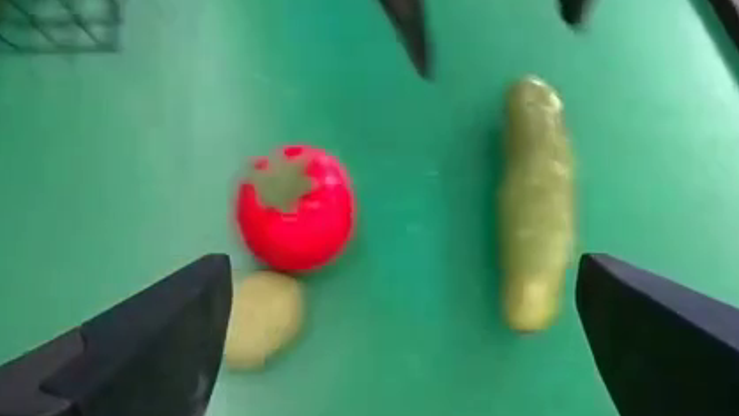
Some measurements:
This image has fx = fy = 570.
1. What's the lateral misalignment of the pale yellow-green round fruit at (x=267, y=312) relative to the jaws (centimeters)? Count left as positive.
6.3
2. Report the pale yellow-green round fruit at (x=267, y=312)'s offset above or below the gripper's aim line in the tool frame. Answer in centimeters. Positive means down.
11.0
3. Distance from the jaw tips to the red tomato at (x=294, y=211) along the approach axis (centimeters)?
18.4
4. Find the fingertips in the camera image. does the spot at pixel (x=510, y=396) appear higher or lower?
lower
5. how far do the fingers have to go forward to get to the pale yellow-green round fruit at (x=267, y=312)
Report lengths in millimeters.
165
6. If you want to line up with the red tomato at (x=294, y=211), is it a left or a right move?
left
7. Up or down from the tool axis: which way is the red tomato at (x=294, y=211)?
down
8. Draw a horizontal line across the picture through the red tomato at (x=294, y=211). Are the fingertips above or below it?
below
